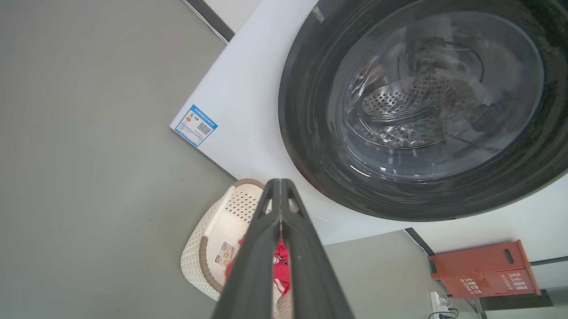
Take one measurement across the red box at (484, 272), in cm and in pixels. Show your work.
Actual size ≈ 28.2 cm
Opposite edges: (481, 246), (487, 296)
Size in the image = √((487 − 481)² + (296 − 246)²) = 50 px
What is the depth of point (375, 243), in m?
0.982
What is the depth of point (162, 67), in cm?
61.1
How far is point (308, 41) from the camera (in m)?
0.302
